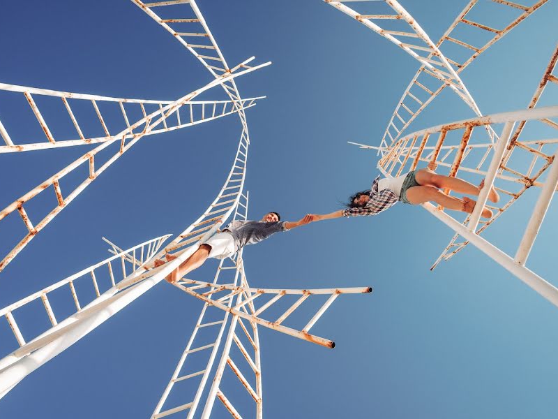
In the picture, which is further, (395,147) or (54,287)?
(395,147)

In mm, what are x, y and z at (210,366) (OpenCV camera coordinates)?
(-1073, 2475, 4526)

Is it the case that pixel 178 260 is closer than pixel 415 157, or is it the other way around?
pixel 178 260

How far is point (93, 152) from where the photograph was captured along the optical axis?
383 cm

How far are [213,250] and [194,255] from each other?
1.12ft

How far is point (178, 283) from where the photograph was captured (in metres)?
5.48

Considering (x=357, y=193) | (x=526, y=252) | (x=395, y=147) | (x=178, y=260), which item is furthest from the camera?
(x=395, y=147)

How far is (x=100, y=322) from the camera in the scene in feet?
8.27

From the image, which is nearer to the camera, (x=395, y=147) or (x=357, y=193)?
(x=357, y=193)

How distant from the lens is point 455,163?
3.82 m

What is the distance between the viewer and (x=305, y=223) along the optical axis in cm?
543

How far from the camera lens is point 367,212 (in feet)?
17.1

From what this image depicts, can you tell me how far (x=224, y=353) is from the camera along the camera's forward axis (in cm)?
456

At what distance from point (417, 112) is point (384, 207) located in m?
3.59

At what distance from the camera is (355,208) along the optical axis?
539cm

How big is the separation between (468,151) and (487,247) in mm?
4938

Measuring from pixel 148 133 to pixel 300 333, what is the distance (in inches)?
158

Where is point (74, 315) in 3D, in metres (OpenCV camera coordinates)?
(-2.73, 1.43, 3.85)

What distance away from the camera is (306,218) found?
548 cm

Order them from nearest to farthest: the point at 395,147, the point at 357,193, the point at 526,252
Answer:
the point at 526,252
the point at 357,193
the point at 395,147

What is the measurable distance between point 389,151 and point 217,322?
21.5ft

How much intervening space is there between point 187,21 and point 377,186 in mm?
4515

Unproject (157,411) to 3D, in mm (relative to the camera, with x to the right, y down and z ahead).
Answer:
(-1994, 3312, 4704)
